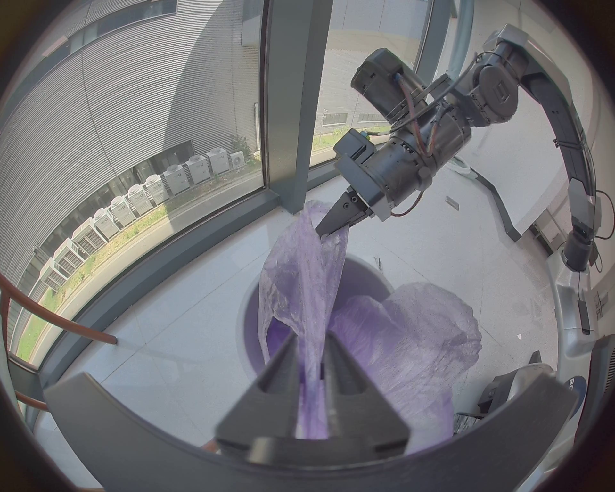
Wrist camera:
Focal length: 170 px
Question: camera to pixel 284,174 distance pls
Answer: Approx. 0.509 metres.

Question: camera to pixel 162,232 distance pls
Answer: Approx. 0.411 metres.

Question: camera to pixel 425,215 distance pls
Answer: Approx. 0.756 metres.

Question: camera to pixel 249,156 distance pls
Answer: Approx. 0.495 metres.

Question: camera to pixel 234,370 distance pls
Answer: Approx. 0.311 metres.

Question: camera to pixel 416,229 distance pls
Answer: Approx. 0.672 metres.

